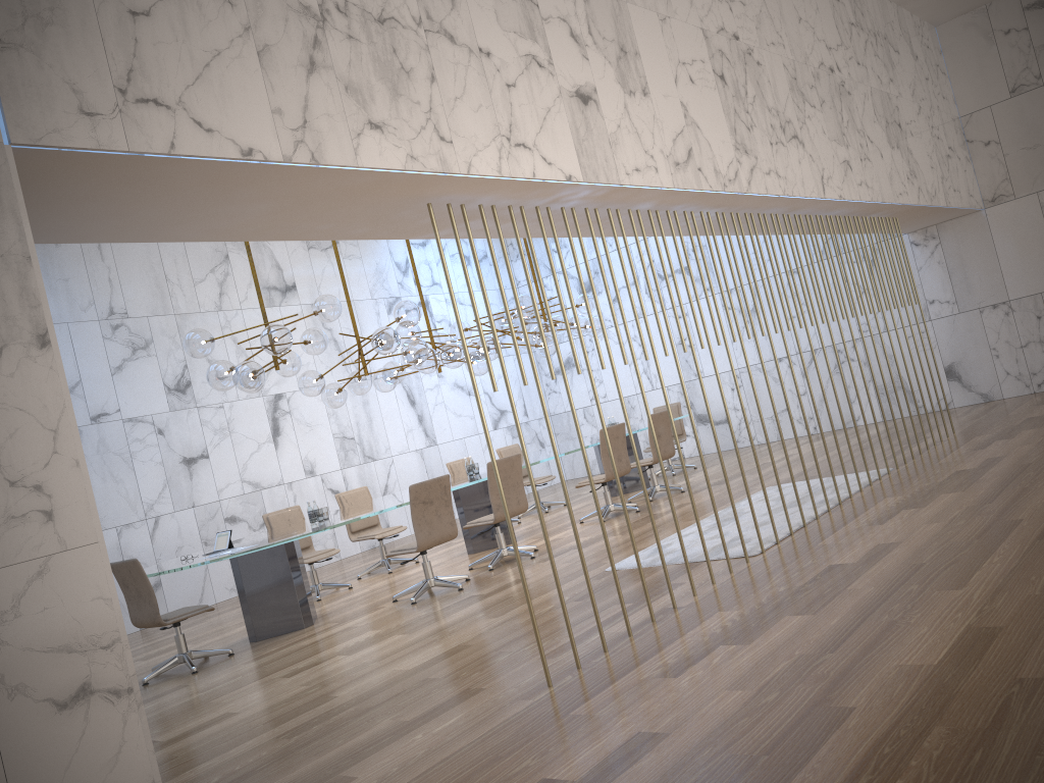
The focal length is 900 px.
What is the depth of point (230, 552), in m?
7.45
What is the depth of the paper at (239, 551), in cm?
739.0
